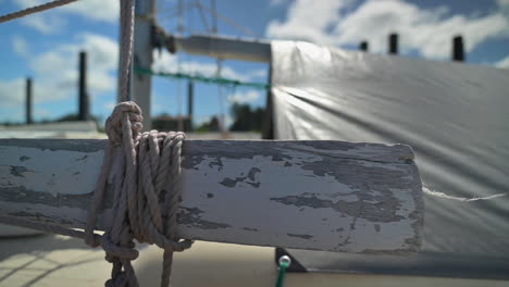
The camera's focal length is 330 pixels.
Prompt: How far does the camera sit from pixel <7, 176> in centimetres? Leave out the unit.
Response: 30

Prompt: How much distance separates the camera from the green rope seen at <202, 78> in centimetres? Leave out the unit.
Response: 118

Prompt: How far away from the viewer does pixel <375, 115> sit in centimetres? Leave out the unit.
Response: 69

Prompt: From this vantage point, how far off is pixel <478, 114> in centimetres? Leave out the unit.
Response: 70

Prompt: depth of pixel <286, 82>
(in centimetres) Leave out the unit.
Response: 75

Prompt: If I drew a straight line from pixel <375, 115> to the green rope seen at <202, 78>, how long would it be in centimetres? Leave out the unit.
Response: 69

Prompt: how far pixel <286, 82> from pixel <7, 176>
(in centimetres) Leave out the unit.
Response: 57

